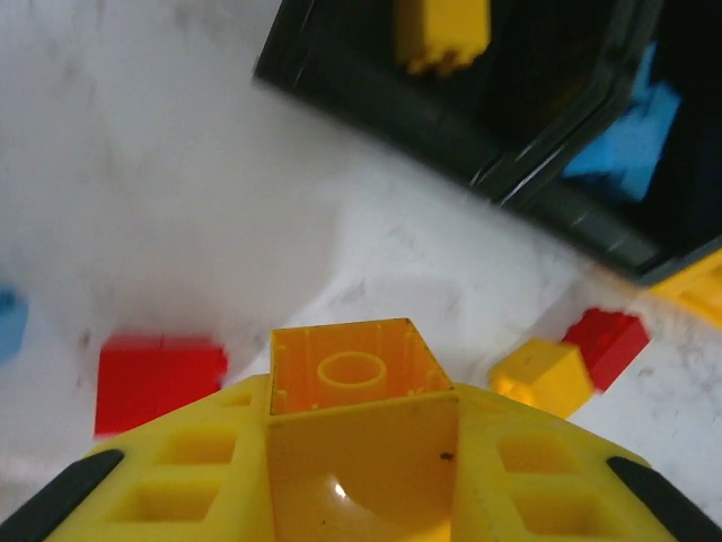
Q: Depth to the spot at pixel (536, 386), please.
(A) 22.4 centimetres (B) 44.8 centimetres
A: A
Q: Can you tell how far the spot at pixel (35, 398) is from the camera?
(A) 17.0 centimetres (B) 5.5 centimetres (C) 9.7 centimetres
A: A
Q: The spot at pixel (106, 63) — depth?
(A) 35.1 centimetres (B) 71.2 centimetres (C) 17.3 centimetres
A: C
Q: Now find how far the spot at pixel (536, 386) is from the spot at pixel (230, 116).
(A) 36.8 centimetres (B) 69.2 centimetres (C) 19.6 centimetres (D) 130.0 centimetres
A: C
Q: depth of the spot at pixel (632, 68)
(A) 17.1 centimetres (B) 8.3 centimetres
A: A
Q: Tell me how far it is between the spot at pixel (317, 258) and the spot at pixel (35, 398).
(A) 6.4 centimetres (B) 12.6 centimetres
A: B
